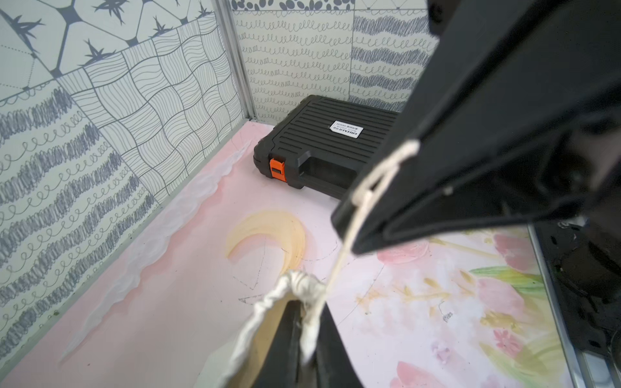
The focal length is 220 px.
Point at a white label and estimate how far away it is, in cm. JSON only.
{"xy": [343, 128], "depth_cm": 50.6}
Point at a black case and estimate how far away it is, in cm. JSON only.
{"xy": [324, 158], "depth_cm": 45.1}
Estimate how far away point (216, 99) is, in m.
0.624
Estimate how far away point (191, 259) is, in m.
0.406
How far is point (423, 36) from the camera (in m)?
0.457
